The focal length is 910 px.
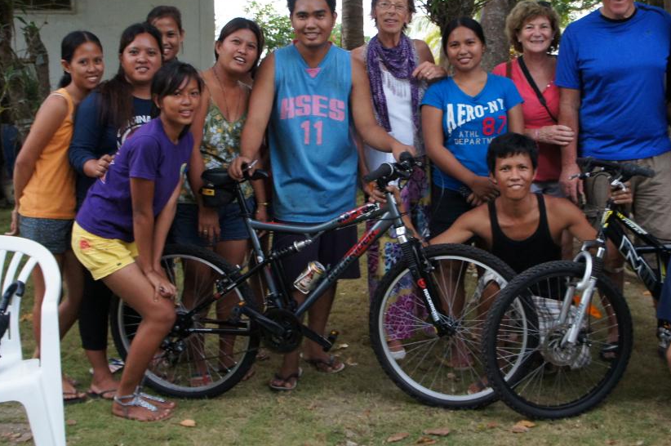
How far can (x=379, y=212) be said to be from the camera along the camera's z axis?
4238mm

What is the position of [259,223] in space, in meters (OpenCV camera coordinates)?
(-0.36, 0.00, 4.34)

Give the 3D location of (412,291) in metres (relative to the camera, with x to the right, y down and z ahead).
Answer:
(0.36, 0.32, 4.25)

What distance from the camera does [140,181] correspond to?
3.84 metres

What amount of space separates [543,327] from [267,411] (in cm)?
132

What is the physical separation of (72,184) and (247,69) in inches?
39.0

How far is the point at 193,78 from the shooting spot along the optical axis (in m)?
3.88

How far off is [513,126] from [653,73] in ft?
2.34

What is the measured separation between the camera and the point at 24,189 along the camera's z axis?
4.28m

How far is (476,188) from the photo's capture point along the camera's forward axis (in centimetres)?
447

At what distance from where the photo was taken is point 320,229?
4271 mm

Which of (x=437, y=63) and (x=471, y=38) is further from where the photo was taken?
(x=437, y=63)

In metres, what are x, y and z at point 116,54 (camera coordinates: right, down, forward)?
(-2.97, -2.29, 12.44)

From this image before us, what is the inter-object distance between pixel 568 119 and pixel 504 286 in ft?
3.15

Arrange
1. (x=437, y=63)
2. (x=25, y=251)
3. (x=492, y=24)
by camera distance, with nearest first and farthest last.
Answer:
(x=25, y=251), (x=437, y=63), (x=492, y=24)

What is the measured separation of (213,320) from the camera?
14.4 ft

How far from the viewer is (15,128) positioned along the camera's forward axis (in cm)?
856

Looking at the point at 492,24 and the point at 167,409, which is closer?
the point at 167,409

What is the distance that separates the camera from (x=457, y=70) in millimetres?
4548

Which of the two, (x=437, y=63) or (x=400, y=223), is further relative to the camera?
(x=437, y=63)

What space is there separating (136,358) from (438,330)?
1343 mm

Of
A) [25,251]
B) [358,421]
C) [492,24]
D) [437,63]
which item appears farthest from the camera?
[492,24]

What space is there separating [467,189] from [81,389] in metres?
2.16
